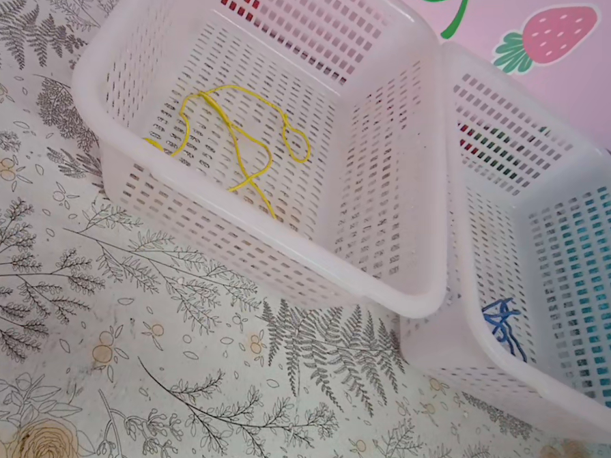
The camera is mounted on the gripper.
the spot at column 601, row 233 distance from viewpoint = 58 cm
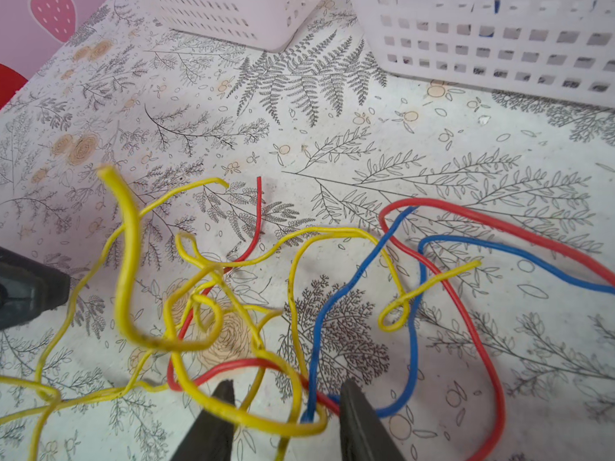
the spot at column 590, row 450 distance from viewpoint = 11 cm
